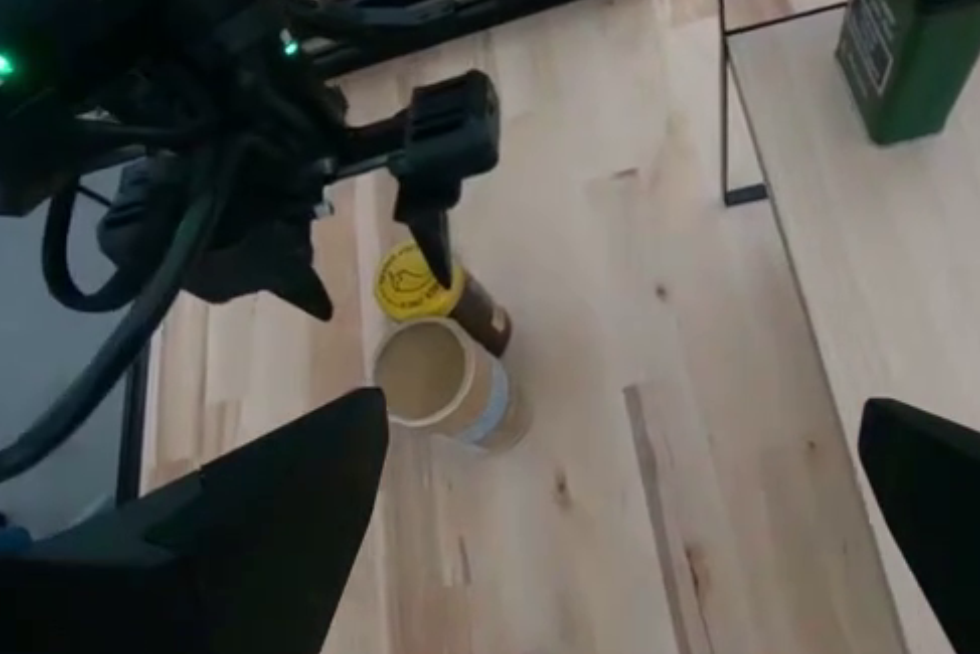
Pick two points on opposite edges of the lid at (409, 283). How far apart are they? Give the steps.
True size ≈ 4.9 cm
Endpoints: (378, 268), (456, 305)
Size in pixels = sqrt((456 - 378)^2 + (305 - 268)^2) = 86 px
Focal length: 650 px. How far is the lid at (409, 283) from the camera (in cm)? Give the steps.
Depth = focal length * true size / size in pixels = 650 * 4.9 / 86 = 37.0 cm
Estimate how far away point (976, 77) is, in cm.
28.2
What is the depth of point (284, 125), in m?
0.24
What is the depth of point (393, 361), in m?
0.34
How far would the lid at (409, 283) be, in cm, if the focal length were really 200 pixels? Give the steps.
Depth = focal length * true size / size in pixels = 200 * 4.9 / 86 = 11.4 cm
